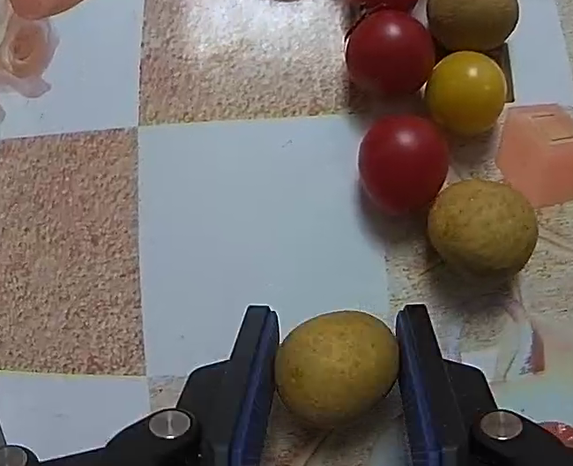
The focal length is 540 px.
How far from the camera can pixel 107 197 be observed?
0.141 m

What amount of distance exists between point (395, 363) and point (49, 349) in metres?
0.091

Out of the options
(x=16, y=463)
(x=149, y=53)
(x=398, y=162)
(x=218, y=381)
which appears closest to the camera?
(x=16, y=463)

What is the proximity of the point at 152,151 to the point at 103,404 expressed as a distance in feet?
0.227

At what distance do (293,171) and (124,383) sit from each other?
7.2 cm

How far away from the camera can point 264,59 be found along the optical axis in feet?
0.473

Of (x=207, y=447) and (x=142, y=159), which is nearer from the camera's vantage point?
(x=207, y=447)

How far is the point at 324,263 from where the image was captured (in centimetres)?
13.8

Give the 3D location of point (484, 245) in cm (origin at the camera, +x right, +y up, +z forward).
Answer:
(4.5, -0.3, 11.9)

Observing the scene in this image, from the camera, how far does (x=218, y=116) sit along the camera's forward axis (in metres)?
0.143

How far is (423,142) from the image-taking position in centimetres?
12.3

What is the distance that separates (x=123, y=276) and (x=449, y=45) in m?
0.106

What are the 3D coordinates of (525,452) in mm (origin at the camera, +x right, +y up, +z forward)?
(34, -33, 70)

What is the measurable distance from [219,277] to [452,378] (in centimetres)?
6.7

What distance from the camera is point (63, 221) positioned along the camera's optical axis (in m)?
0.141

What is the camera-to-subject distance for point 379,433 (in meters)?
0.133

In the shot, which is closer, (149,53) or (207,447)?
(207,447)

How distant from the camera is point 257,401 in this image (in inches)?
3.74

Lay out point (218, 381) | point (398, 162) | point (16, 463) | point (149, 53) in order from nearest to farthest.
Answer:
point (16, 463) < point (218, 381) < point (398, 162) < point (149, 53)

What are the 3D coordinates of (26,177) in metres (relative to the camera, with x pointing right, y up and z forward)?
(-0.074, 0.014, 0.142)

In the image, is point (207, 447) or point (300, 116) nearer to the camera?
point (207, 447)

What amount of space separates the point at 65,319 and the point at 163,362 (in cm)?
2.9

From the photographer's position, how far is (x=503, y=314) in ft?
0.446
